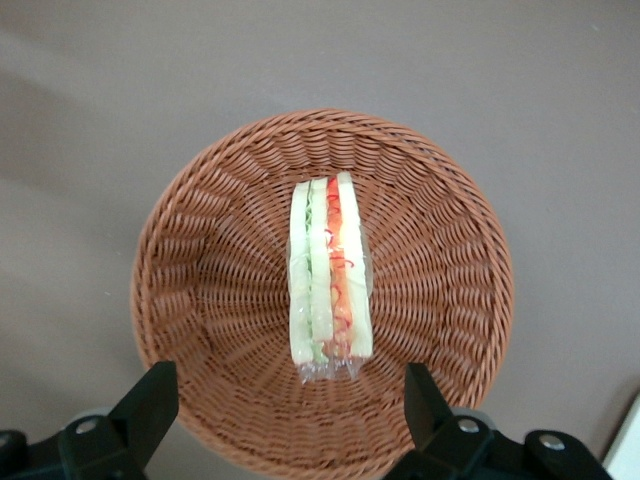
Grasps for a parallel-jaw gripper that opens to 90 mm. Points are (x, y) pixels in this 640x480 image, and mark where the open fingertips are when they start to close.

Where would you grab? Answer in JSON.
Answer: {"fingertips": [[275, 285], [380, 300]]}

